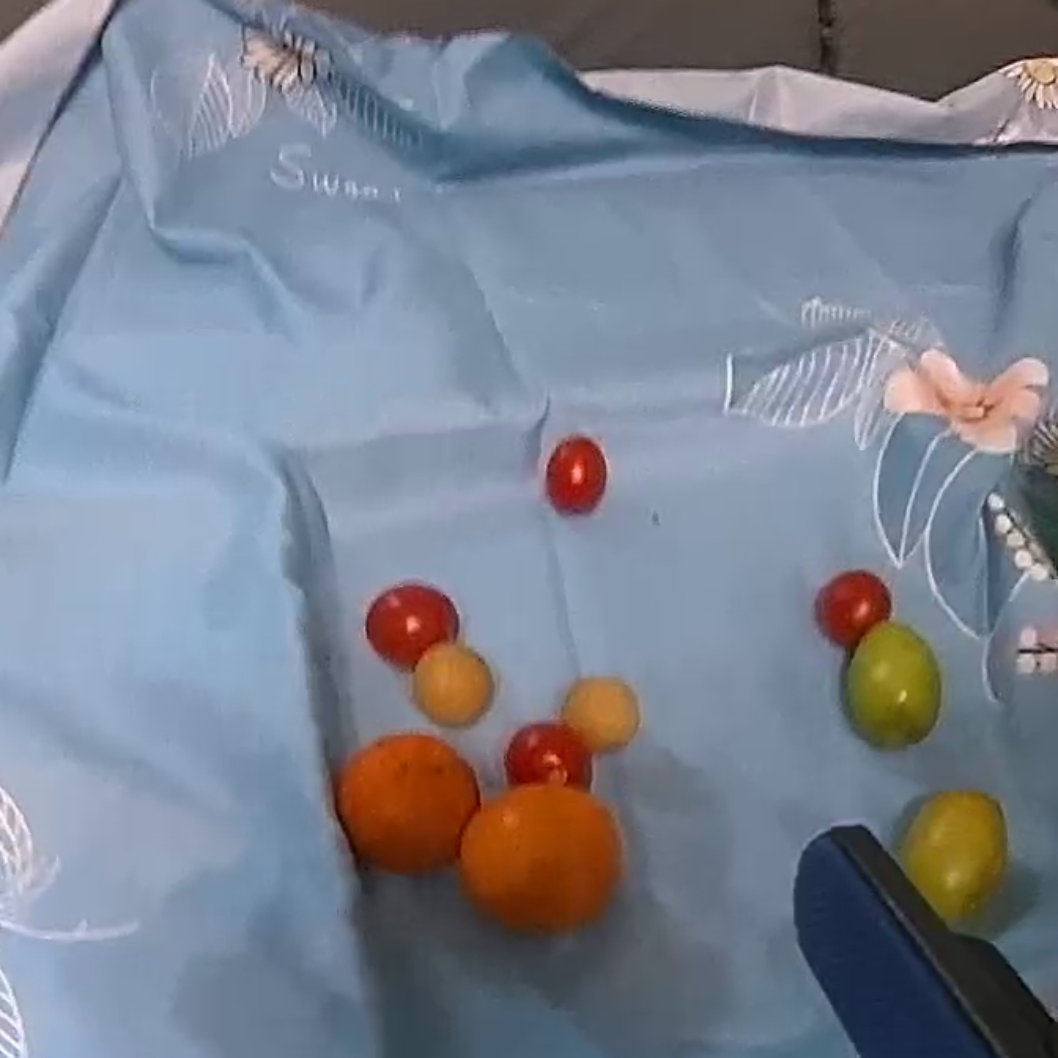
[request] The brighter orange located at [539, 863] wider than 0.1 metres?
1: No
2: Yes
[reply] 1
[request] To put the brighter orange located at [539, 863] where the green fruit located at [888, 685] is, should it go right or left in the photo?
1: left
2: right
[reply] 2
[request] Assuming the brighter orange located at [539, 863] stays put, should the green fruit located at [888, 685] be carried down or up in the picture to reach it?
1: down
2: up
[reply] 1
